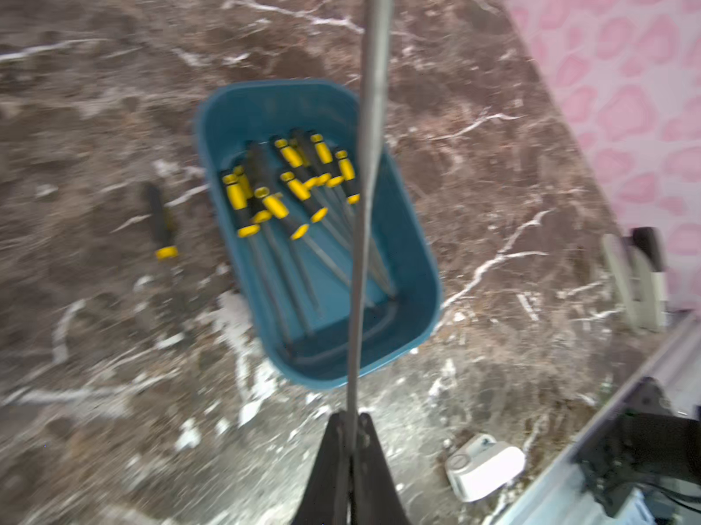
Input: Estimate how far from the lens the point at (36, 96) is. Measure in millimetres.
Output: Maybe 250 mm.
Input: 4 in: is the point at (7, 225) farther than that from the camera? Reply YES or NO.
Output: YES.
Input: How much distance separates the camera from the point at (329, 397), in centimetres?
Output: Approximately 27.1 cm.
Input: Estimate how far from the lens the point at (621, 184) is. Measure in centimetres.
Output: Somewhere near 57.8 cm.
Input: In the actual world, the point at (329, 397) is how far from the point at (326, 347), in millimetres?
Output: Somewhere around 42 mm.
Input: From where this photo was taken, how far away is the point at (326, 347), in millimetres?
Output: Somewhere near 277 mm.
